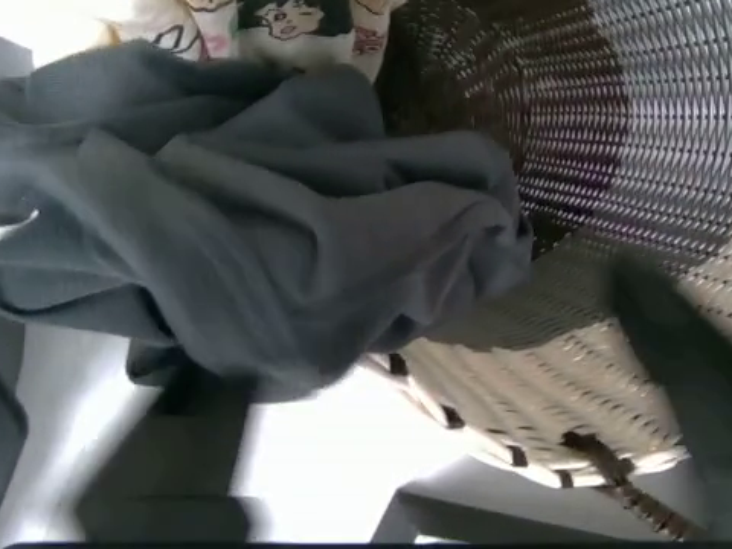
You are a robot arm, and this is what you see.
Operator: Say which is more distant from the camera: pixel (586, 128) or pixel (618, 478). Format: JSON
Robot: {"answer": "pixel (586, 128)"}
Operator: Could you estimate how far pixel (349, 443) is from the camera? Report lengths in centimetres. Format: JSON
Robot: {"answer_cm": 69.2}
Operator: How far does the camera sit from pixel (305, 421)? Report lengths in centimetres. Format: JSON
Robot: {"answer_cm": 66.5}
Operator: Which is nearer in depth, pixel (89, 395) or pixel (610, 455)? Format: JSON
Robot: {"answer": "pixel (610, 455)"}
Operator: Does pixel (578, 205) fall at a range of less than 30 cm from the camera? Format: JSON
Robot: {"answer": false}
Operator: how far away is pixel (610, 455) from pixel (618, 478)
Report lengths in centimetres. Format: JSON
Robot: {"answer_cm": 1.1}
